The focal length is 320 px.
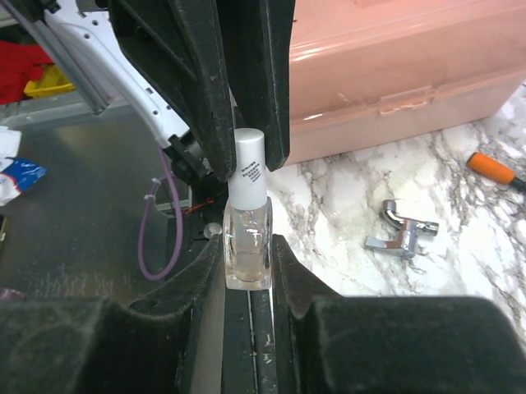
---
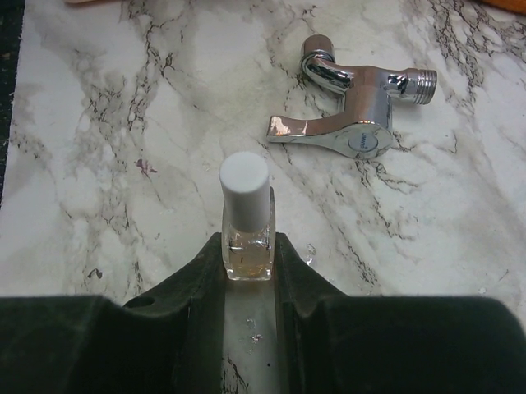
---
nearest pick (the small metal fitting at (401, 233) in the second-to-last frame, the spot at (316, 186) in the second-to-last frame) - the small metal fitting at (401, 233) in the second-to-last frame
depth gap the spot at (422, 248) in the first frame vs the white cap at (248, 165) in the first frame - 33.2 centimeters
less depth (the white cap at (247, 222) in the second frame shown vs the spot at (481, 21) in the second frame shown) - the white cap at (247, 222) in the second frame shown
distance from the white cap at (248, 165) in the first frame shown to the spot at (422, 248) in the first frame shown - 41.2 centimeters
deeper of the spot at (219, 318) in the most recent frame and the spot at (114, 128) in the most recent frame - the spot at (114, 128) in the most recent frame
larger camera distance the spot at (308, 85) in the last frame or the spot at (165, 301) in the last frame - the spot at (308, 85) in the last frame
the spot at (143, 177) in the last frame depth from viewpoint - 17.7 centimeters
